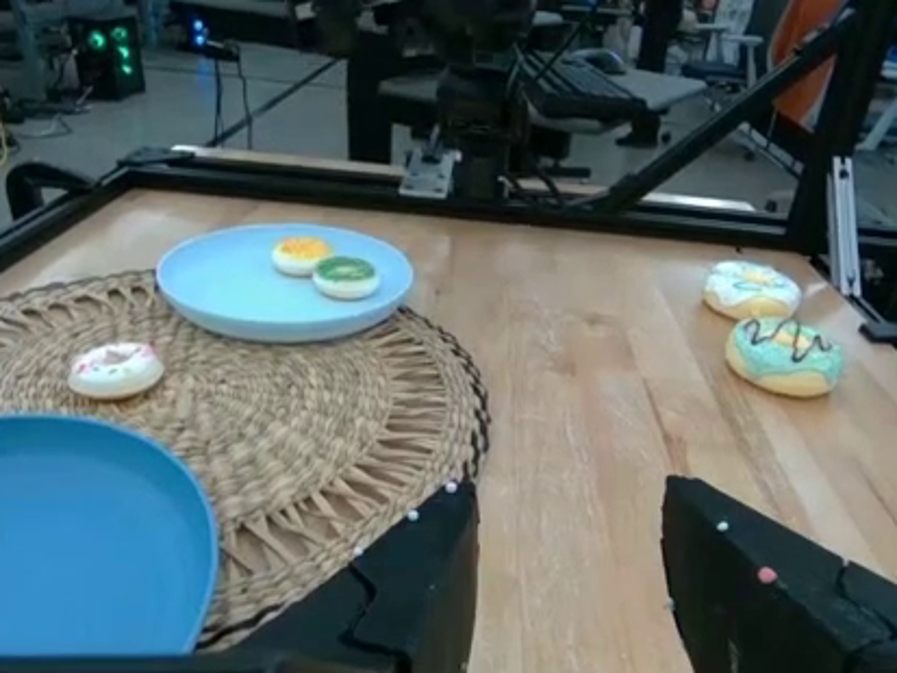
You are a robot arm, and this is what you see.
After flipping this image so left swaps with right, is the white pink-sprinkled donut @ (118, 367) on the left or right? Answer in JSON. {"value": "right"}
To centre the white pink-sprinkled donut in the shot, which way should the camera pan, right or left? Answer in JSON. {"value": "left"}
